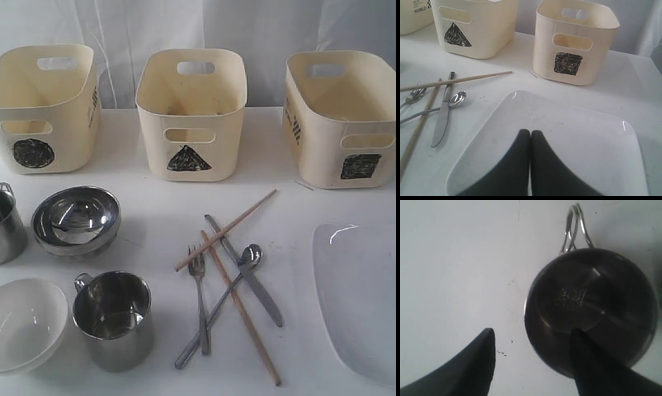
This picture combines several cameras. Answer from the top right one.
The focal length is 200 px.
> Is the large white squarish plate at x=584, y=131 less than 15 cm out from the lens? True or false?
False
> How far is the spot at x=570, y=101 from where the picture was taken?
42.9 cm from the camera.
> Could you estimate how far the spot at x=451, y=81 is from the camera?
42.2 cm, roughly.
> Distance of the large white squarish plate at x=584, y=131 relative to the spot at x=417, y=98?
Close to 31.2 cm.
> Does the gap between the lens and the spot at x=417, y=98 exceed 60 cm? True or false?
False
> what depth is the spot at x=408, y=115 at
It's about 34.8 cm away.
